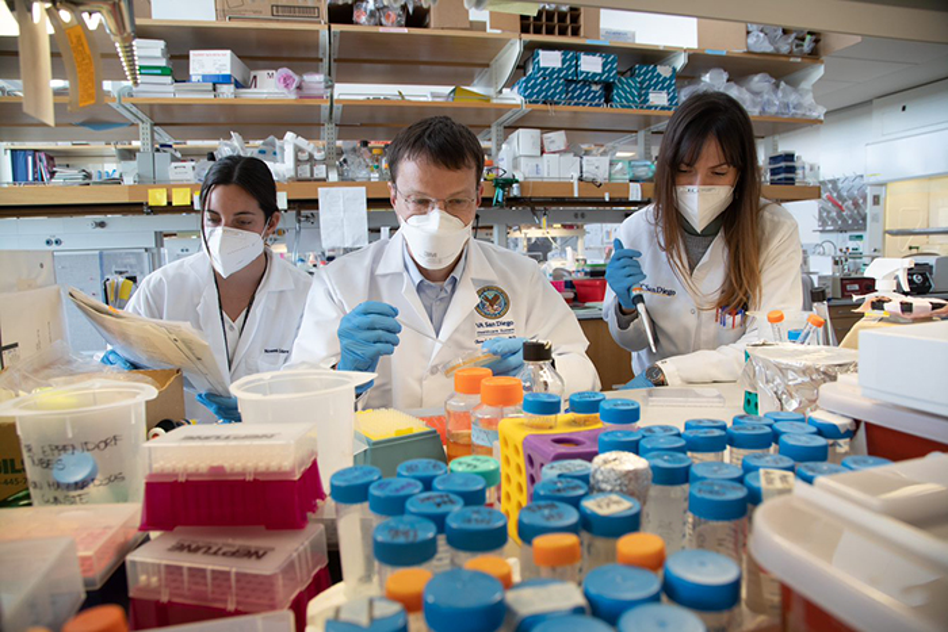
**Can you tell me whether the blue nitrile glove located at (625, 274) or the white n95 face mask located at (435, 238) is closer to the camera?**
the white n95 face mask

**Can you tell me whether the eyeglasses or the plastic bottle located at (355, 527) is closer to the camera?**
the plastic bottle

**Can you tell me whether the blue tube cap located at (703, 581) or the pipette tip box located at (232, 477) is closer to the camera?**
the blue tube cap

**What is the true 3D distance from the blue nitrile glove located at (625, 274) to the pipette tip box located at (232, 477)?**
88.3 cm

